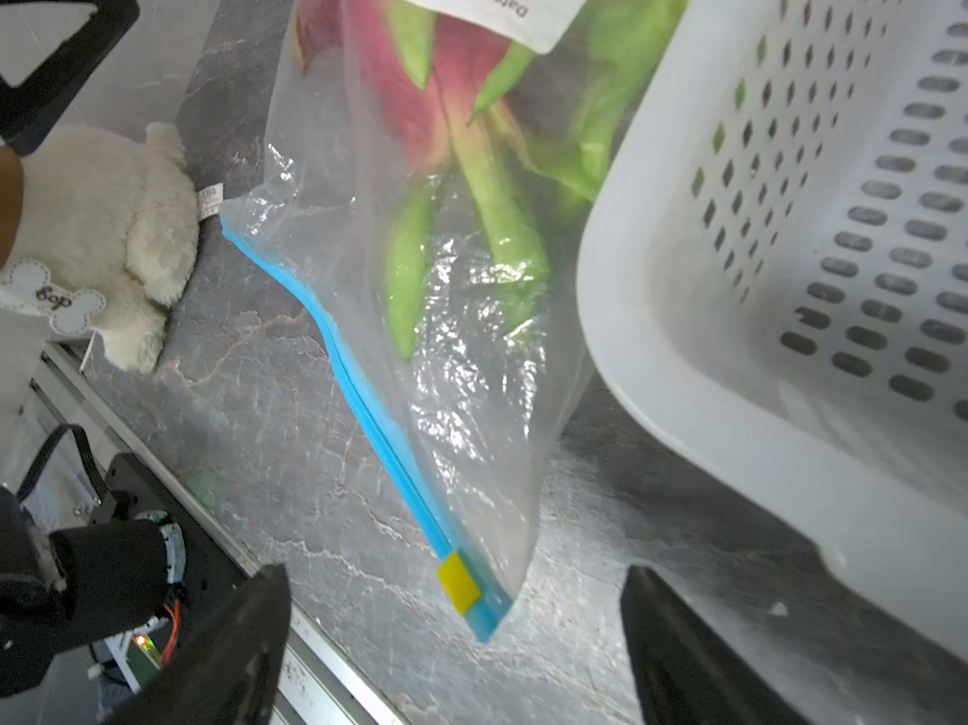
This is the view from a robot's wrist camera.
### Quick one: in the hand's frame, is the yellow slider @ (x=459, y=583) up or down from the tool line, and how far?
Down by 1.2 inches.

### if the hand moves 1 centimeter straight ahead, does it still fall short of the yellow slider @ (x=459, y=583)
Yes.

